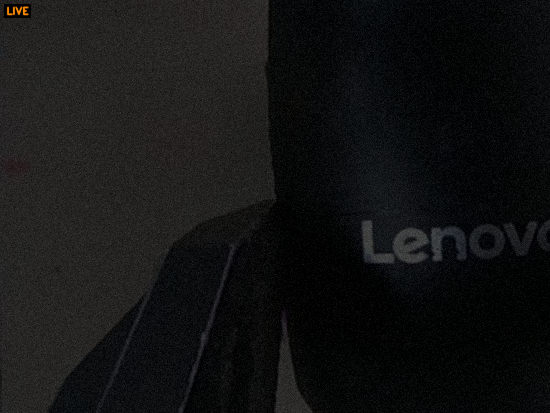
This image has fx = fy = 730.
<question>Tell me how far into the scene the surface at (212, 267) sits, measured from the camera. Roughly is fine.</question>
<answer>7 centimetres</answer>
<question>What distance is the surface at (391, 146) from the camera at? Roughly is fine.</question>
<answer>9 centimetres</answer>
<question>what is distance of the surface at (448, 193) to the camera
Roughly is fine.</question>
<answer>9 centimetres</answer>
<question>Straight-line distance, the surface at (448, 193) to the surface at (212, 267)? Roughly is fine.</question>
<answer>3 centimetres</answer>
